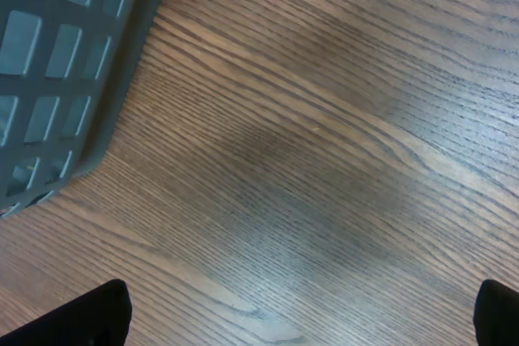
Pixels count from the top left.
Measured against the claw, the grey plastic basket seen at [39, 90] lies left.
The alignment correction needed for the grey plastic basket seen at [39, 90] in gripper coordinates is 13 centimetres left and 4 centimetres up.
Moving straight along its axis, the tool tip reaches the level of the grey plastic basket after 9 centimetres.
